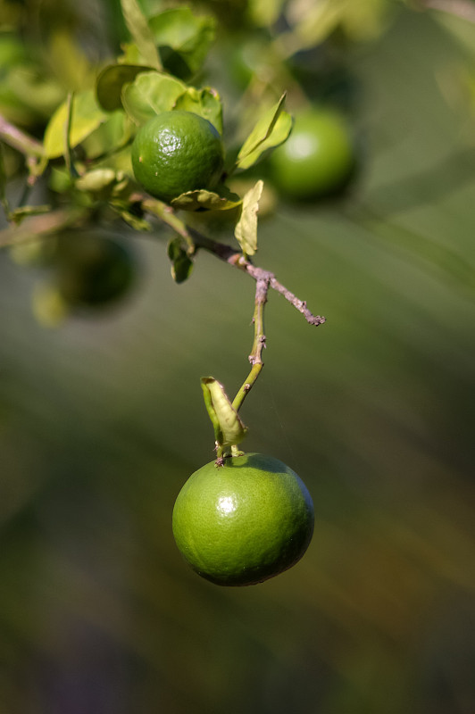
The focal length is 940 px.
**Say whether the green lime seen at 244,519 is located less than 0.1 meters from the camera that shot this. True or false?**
false

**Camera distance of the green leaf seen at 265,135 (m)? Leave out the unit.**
0.324

